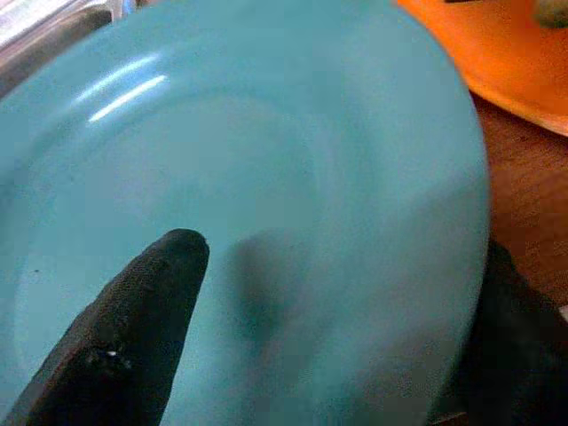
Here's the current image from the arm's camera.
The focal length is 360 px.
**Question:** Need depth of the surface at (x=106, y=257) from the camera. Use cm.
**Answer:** 13.7

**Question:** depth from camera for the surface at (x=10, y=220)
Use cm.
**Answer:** 16.4

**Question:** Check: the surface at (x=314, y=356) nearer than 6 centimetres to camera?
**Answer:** no

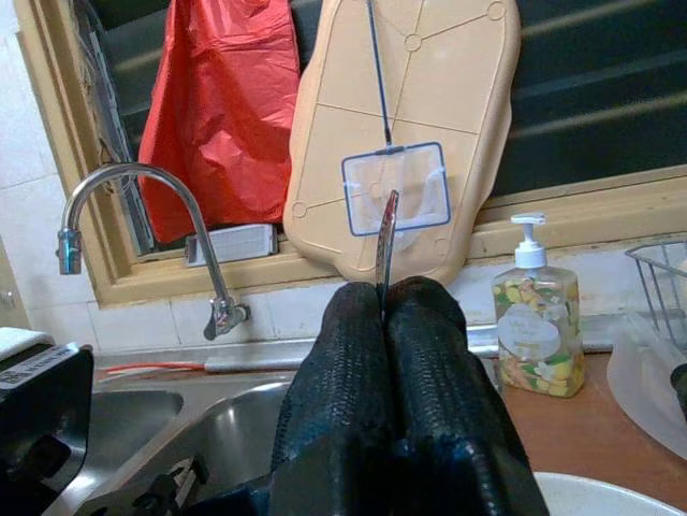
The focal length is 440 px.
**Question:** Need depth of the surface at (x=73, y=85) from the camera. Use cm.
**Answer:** 73.7

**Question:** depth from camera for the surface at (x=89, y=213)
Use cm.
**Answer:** 75.9

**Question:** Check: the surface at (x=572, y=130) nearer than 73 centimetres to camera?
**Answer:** yes

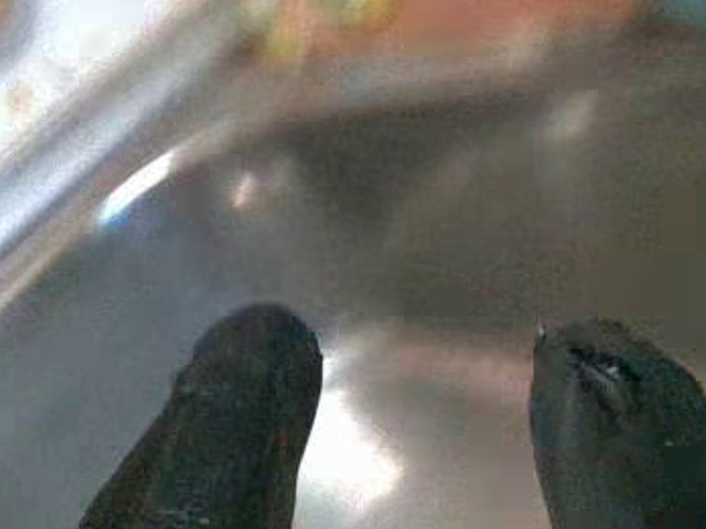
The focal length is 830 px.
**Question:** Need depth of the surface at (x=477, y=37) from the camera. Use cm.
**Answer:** 35.5

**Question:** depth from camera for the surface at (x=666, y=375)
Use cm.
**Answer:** 8.0

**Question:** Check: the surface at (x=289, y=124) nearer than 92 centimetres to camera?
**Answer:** yes

